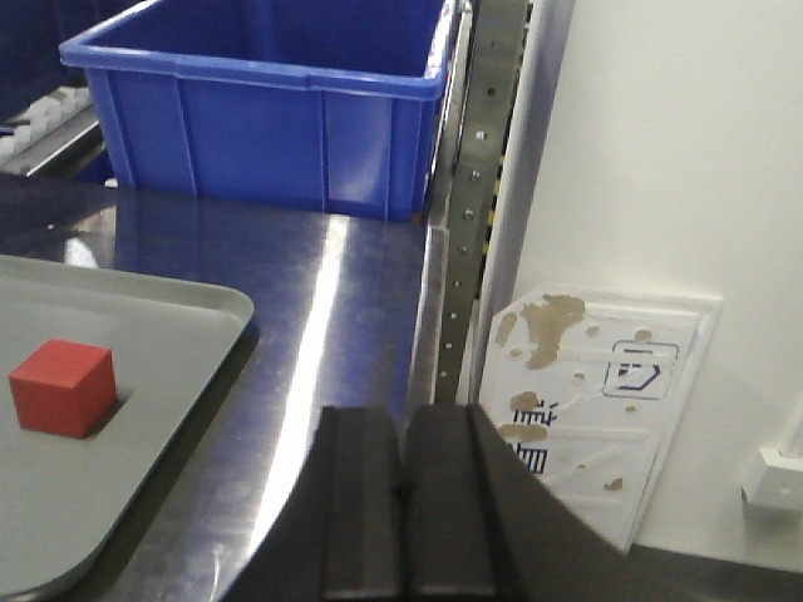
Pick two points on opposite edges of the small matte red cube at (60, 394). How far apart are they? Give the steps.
Real size ≈ 4.7 cm
Edge pixels: (54, 432), (70, 341)
Apparent size = √((70 - 54)² + (432 - 341)²) = 92 px
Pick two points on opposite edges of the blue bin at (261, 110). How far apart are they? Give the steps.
Real size ≈ 32.2 cm
Edge pixels: (98, 110), (437, 110)
Apparent size = 437 - 98 = 339 px
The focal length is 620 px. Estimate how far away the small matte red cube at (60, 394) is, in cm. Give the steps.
Distance = focal length × real size / apparent size = 620 × 4.7 / 92 = 31.7 cm
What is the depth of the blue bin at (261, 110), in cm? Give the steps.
Distance = focal length × real size / apparent size = 620 × 32.2 / 339 = 58.9 cm
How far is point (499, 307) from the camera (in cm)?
97.1
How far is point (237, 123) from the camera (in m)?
0.59
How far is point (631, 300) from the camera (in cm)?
86.5
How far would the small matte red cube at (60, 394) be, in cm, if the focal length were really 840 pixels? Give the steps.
Distance = focal length × real size / apparent size = 840 × 4.7 / 92 = 42.9 cm
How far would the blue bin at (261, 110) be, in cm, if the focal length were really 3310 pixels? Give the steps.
Distance = focal length × real size / apparent size = 3310 × 32.2 / 339 = 314.4 cm
